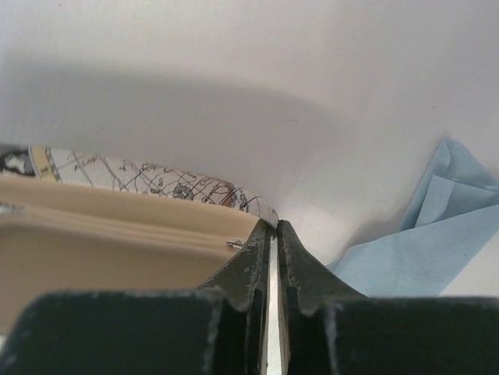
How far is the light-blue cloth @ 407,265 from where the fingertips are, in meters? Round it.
0.06 meters
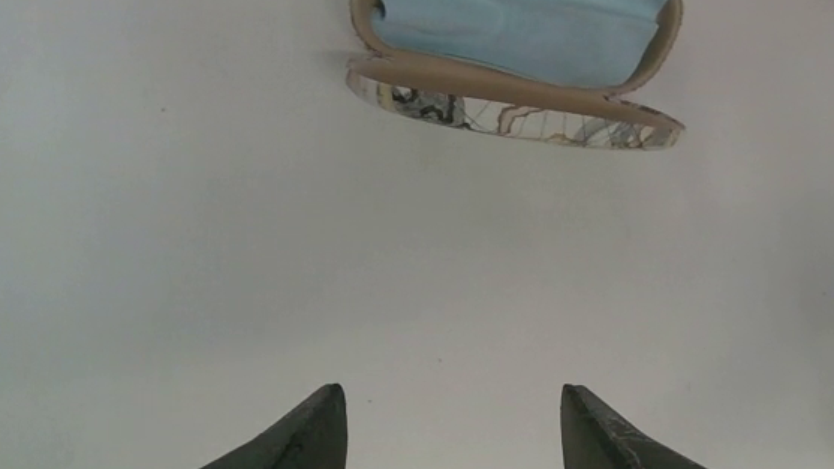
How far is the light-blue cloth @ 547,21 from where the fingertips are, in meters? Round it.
0.23 meters
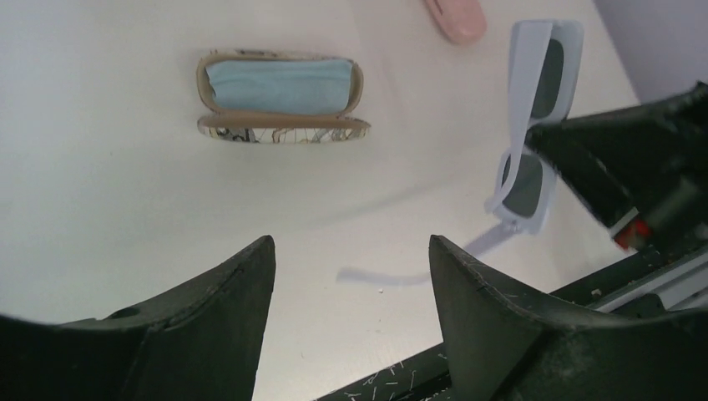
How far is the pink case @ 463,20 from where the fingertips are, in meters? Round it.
0.40 meters
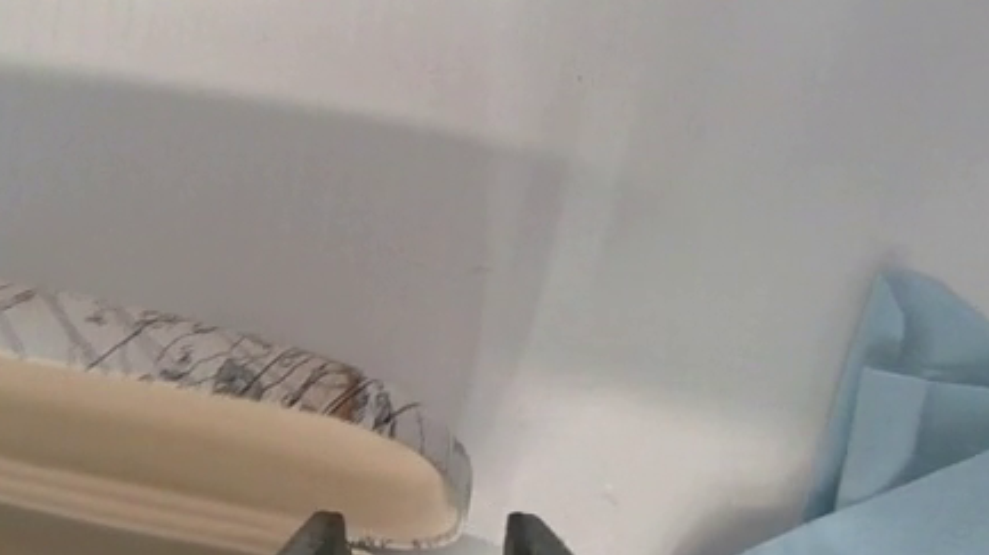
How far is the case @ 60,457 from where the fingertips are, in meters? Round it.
0.08 meters
